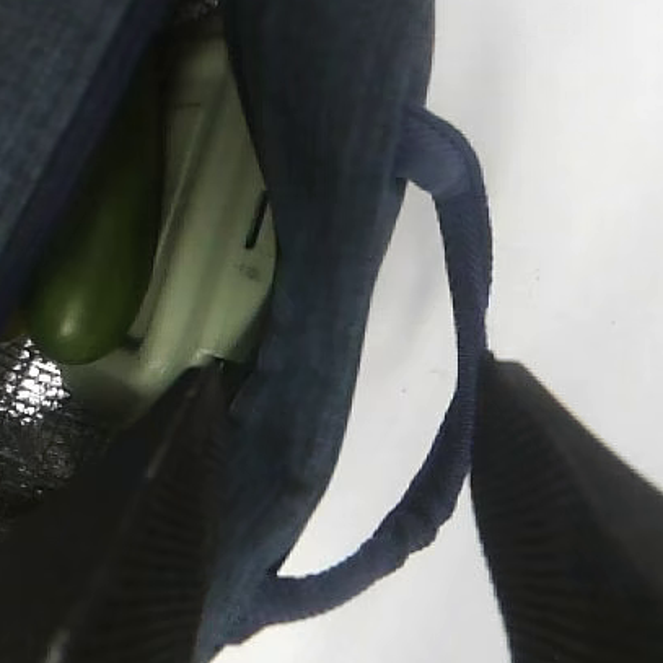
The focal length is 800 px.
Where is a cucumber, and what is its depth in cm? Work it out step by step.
Location: (90, 281)
Edges: (54, 358), (162, 130)
Apparent span = sqrt((162 - 54)**2 + (358 - 130)**2) = 252 px
True span ~ 7.5 cm
Depth = focal length * true span / apparent span = 800 * 7.5 / 252 = 23.8 cm
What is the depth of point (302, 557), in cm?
35.8
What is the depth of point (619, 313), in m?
0.39
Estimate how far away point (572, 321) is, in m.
0.39
